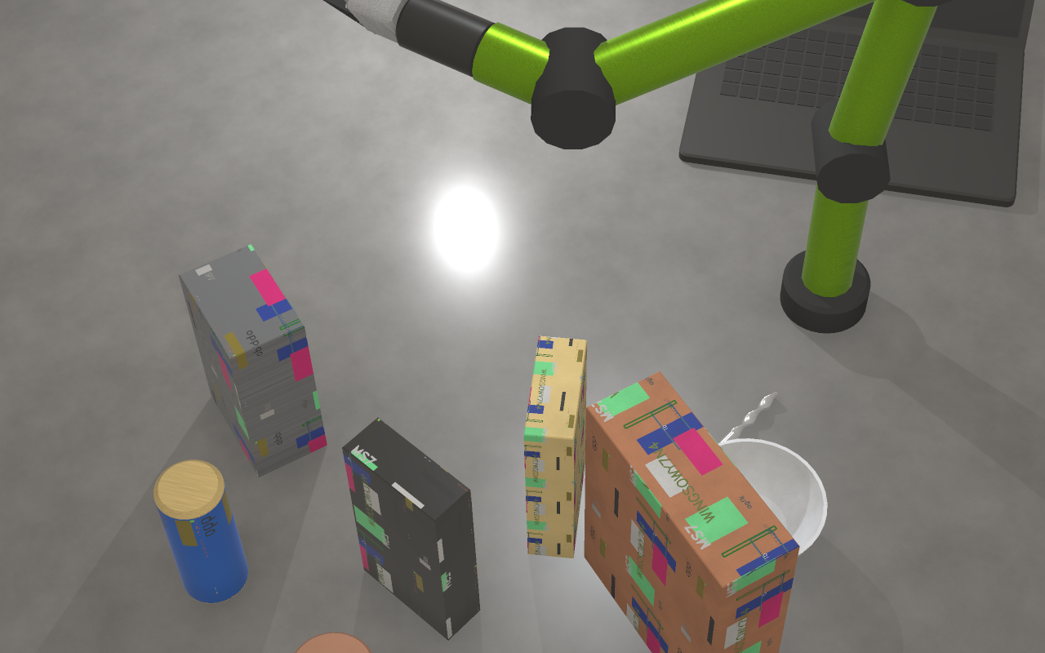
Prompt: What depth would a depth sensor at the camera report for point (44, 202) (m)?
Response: 1.67 m.

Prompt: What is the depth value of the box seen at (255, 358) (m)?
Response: That's 1.36 m.

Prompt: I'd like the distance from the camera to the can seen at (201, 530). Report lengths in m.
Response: Approximately 1.31 m.

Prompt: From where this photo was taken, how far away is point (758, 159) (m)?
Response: About 1.67 m from the camera.

